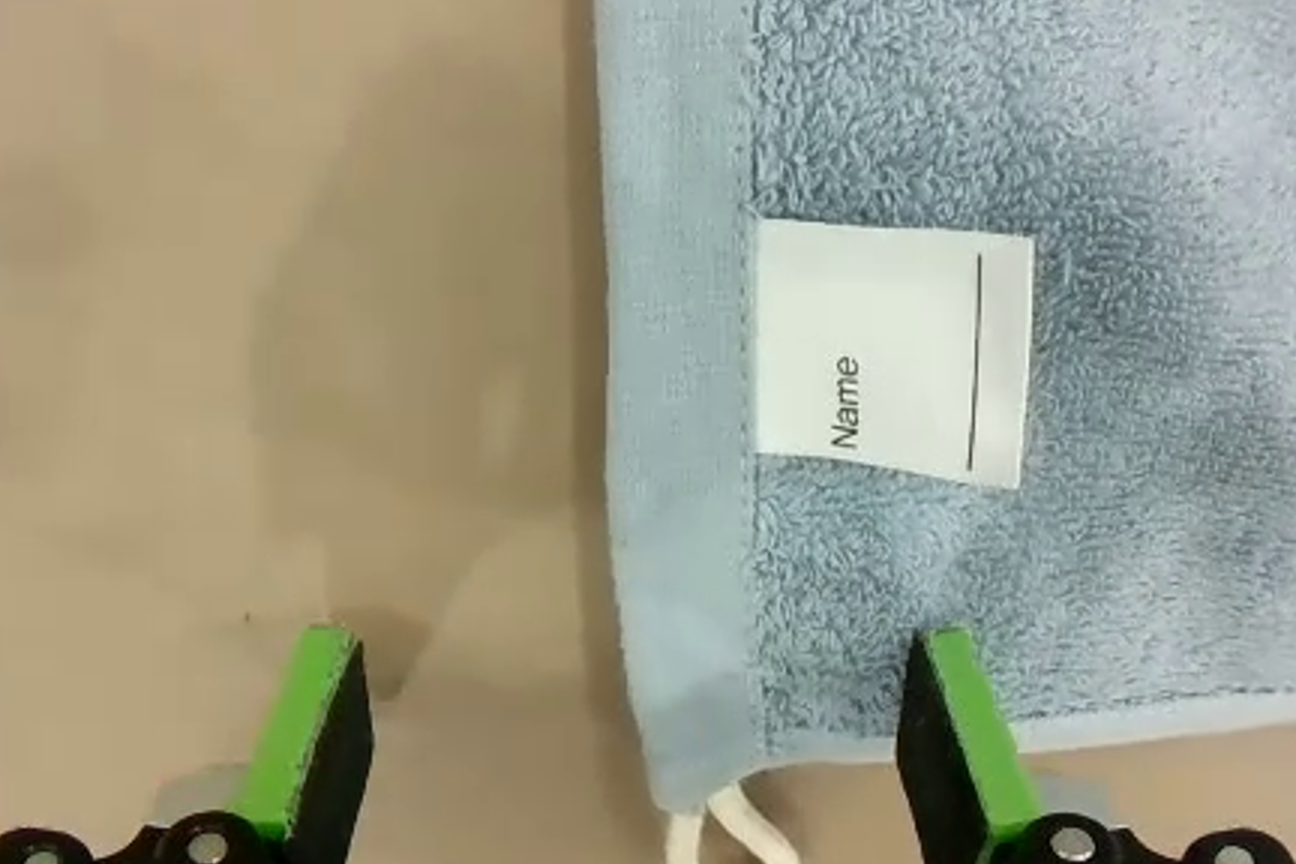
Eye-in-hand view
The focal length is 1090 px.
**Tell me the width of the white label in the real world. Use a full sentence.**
The span of the white label from edge to edge is 3.6 cm.

